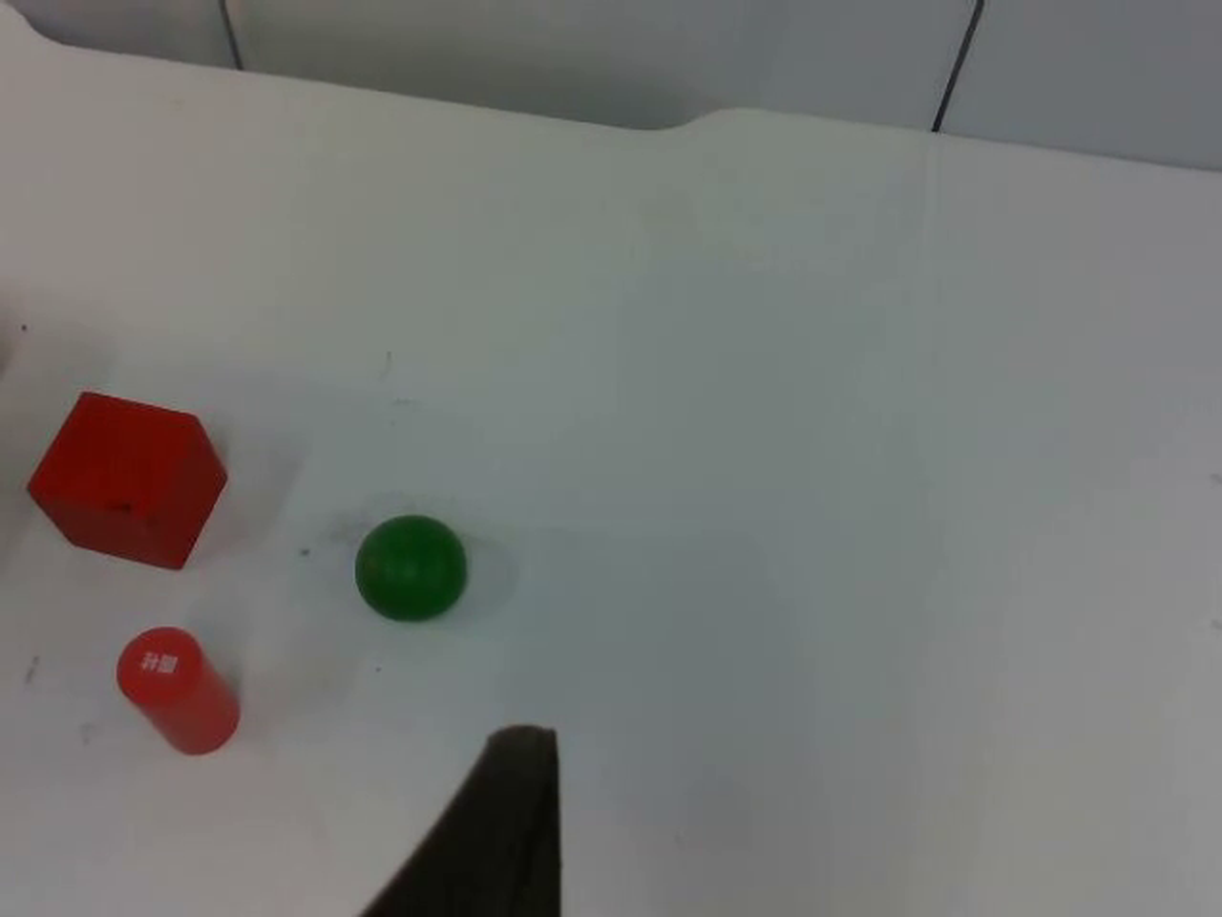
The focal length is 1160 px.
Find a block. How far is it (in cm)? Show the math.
Pixel: (128, 478)
Endpoints: (54, 440), (206, 516)
Size in the image = √((206 - 54)² + (516 - 440)²) = 170 px
Real size ≈ 6.6 cm
Depth = focal length · real size / size in the image = 1160 · 6.6 / 170 = 45.0 cm
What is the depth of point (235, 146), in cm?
62.1
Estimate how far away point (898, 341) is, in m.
0.573
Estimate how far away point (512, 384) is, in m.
0.548
